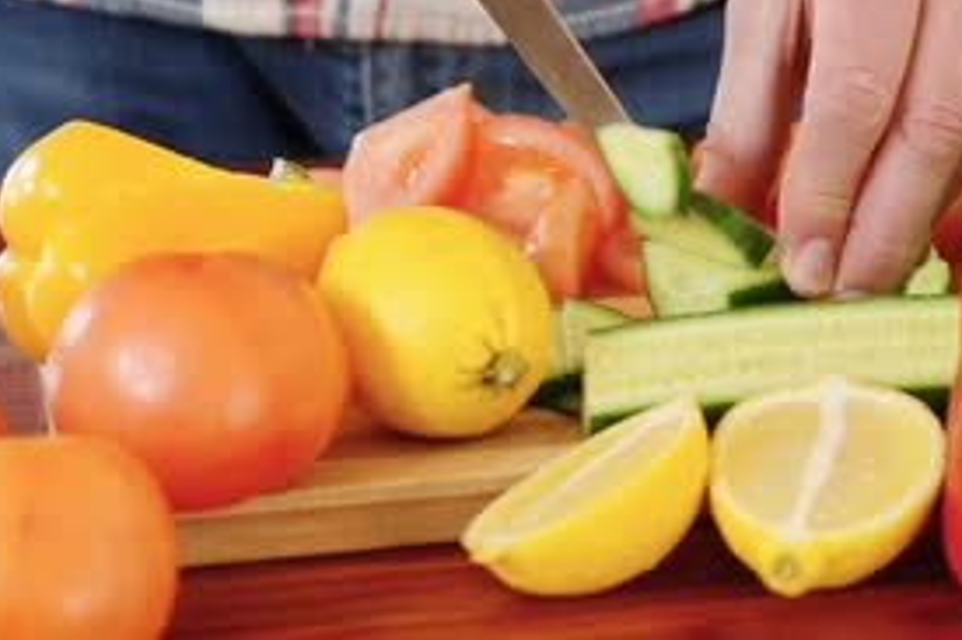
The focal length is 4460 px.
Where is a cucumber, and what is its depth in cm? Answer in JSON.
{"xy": [771, 354], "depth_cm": 120.1}
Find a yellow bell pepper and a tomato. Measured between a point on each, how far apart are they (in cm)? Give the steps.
Yellow bell pepper: pixel (134, 218), depth ~ 122.4 cm
Tomato: pixel (204, 372), depth ~ 113.1 cm
Difference in the image plane ~ 4.9 cm
Depth difference = 122.4 - 113.1 = 9.3 cm
Total distance = sqrt(difference in the image plane**2 + depth difference**2) = sqrt(4.9**2 + 9.3**2) = 10.5 cm
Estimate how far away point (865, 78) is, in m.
1.244
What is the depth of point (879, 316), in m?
1.208
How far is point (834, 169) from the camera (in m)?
1.251
